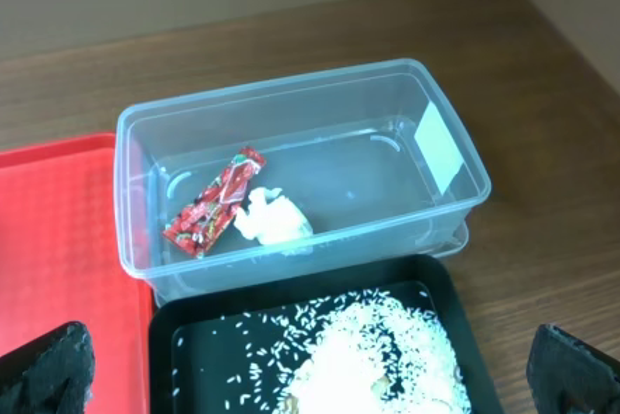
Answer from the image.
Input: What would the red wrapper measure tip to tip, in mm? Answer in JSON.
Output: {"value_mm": 129}
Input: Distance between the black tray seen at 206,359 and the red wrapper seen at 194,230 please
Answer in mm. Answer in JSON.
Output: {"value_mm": 124}
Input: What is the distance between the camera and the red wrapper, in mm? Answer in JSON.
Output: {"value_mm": 457}
